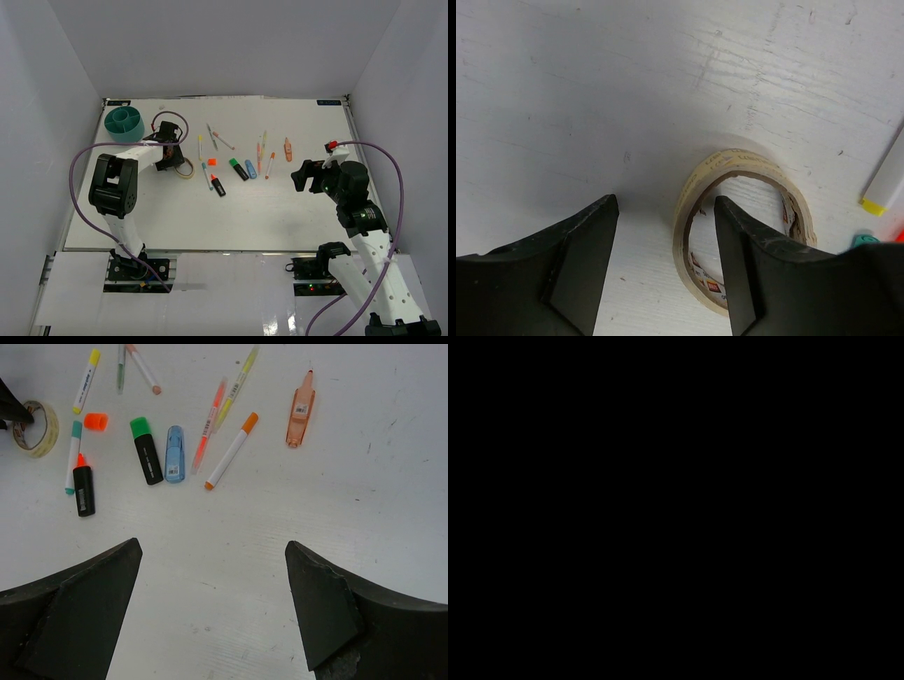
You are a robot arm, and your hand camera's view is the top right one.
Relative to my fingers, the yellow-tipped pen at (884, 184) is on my right.
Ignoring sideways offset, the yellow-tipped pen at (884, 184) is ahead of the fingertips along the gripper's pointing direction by 0.7 centimeters.
